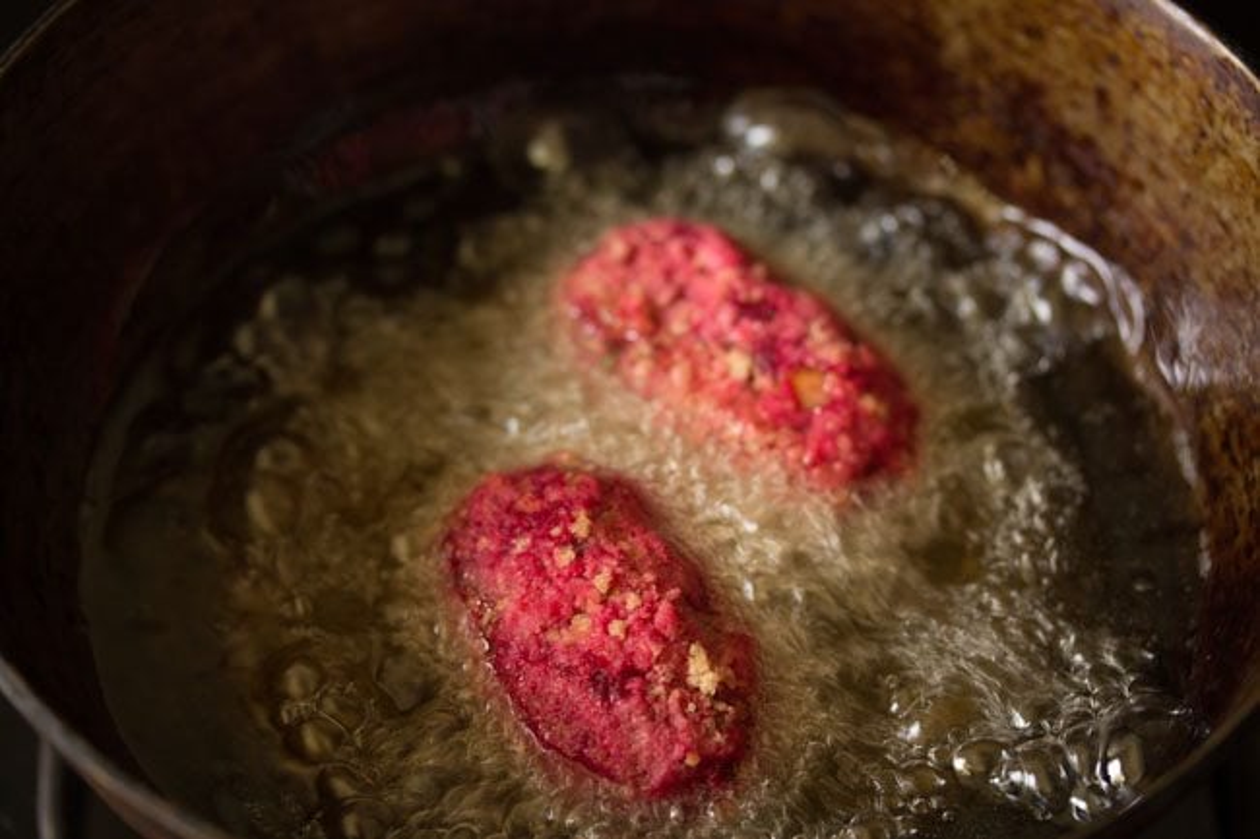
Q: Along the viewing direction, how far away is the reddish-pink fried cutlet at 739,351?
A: About 411 mm from the camera.
